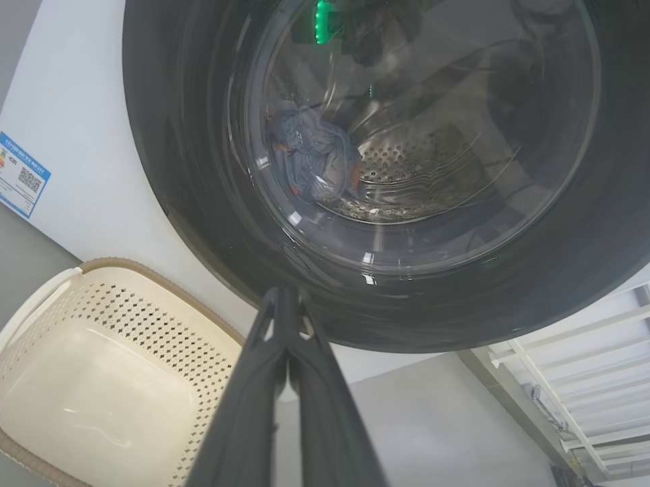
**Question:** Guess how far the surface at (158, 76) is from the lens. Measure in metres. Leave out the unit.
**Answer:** 0.282

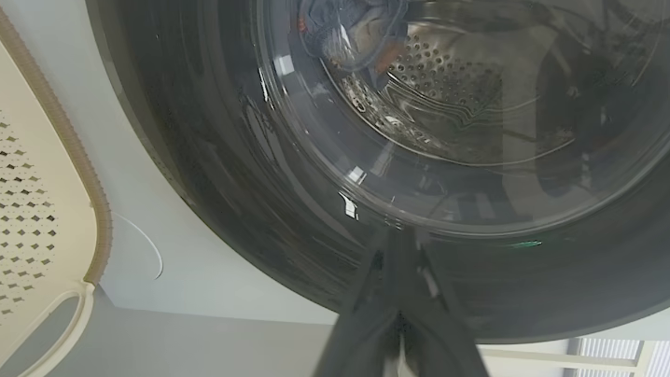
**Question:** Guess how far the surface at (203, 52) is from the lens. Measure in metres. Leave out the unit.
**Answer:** 0.332

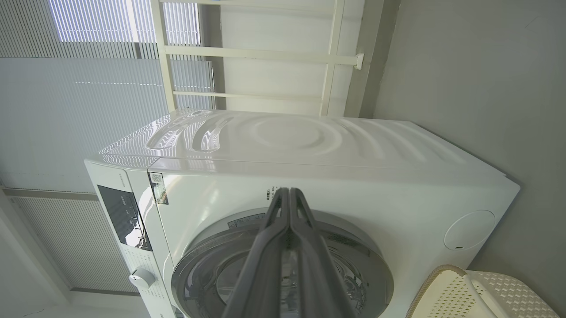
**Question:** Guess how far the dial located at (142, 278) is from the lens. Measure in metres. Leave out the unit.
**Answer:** 0.489

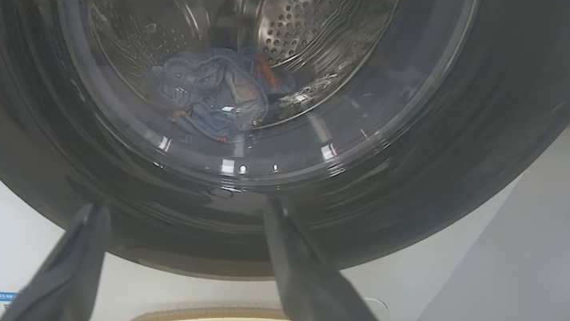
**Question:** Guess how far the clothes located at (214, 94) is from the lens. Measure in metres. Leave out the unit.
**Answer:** 0.398

